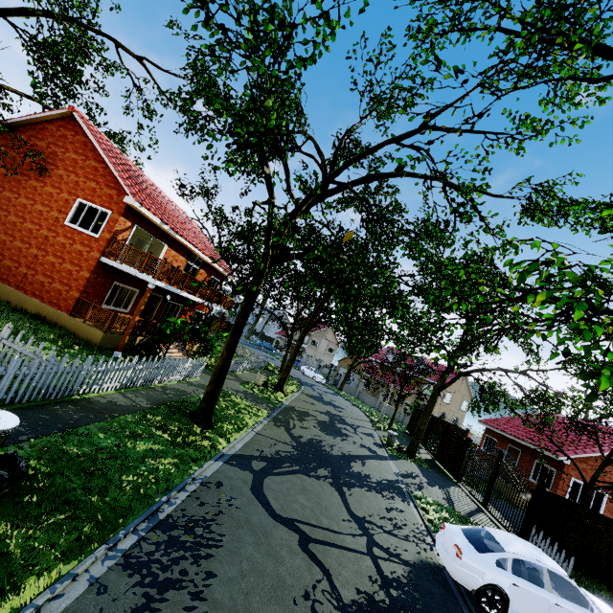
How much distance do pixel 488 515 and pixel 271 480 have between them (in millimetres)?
11752

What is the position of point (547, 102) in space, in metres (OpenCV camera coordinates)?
(6.15, -5.20, 7.83)

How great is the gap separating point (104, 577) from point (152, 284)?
11.4m

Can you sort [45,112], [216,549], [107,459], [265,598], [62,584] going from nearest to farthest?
[62,584] → [265,598] → [216,549] → [107,459] → [45,112]

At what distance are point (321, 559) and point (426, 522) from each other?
615cm

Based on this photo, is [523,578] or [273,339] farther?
[273,339]

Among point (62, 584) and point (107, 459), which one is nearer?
point (62, 584)

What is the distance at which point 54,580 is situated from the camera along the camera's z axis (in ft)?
12.9

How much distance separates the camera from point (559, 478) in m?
18.1

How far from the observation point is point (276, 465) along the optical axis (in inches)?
400

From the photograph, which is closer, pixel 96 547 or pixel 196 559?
pixel 96 547

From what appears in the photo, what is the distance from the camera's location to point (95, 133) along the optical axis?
592 inches

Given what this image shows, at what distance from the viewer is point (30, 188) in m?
15.1

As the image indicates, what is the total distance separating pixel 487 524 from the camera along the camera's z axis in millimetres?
12961

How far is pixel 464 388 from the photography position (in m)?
48.2

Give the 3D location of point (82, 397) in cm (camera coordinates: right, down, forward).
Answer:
(-637, 260, 873)

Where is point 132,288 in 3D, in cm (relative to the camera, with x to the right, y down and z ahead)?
(-955, -97, 1684)

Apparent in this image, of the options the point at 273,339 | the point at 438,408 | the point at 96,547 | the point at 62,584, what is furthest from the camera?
the point at 273,339

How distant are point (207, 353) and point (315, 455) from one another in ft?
37.0

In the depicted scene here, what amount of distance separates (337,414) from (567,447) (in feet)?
47.8

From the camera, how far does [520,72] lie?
25.1 ft

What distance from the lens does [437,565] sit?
8.30 m

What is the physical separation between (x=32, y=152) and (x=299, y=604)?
21348 mm
